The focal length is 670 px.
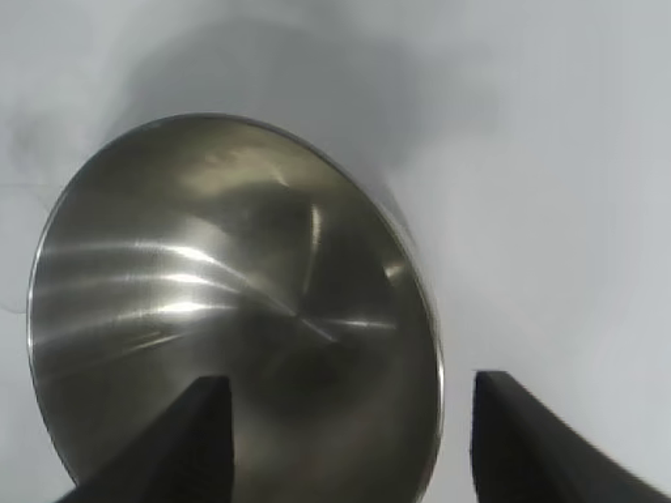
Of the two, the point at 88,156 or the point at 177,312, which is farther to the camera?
the point at 88,156

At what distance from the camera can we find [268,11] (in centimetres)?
36.5

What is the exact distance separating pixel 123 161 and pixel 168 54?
120 millimetres

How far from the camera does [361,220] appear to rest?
324mm

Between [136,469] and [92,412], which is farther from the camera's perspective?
[92,412]

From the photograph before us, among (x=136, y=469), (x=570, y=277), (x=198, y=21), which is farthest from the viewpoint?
(x=198, y=21)

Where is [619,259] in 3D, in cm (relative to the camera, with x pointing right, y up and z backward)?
(13.0, -0.4, -30.7)

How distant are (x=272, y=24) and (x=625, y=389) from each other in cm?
25.7

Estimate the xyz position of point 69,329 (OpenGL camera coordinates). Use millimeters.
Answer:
(-126, -37, -321)

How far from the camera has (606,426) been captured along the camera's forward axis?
0.313m

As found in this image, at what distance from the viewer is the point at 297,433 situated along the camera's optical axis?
350 millimetres

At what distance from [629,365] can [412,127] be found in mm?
152

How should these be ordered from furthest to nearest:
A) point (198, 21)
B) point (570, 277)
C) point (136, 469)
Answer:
point (198, 21) → point (570, 277) → point (136, 469)

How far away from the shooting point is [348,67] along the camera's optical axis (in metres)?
0.349

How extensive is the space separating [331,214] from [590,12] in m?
0.152

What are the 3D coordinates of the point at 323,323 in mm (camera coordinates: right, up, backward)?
(-6, -38, -351)

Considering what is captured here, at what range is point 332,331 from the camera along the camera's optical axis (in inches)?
13.73

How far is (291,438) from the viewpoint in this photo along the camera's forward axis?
0.351m

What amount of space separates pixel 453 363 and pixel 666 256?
0.110 metres

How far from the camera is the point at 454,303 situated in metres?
0.335

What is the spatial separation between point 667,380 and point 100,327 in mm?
267

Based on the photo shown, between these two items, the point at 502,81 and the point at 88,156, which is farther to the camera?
the point at 88,156

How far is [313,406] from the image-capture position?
350 millimetres
